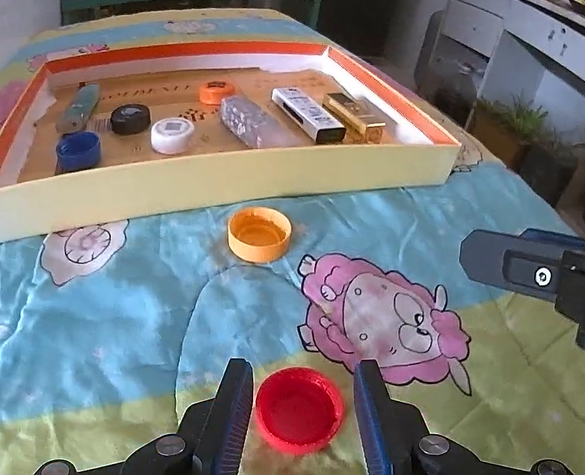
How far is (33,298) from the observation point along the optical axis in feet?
0.491

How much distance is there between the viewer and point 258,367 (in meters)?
0.145

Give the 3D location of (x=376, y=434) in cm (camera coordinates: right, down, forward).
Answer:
(1.9, 4.5, 8.1)

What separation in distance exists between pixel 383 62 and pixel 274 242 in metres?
2.565

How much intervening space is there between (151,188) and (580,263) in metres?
0.185

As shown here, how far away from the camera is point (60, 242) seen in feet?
0.581

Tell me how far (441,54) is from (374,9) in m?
0.883

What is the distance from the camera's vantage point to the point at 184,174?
0.192m

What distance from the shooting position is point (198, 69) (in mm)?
368

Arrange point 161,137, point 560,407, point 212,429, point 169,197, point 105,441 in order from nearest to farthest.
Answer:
point 212,429 → point 105,441 → point 560,407 → point 169,197 → point 161,137

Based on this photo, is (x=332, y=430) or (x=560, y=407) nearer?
(x=332, y=430)

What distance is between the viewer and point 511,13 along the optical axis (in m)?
1.067

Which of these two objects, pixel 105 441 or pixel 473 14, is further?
pixel 473 14

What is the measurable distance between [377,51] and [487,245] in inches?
101.51

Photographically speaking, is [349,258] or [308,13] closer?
[349,258]

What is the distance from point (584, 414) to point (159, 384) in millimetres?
195

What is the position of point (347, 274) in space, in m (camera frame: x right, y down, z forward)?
(0.027, 0.018, 0.187)

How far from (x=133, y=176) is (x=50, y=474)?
0.146 m

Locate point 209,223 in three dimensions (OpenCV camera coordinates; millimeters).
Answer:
(-43, -7, 200)

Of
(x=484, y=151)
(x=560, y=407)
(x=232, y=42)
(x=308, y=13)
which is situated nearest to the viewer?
(x=560, y=407)

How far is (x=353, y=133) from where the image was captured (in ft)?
0.964

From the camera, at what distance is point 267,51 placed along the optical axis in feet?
1.246

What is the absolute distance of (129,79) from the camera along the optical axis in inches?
13.34
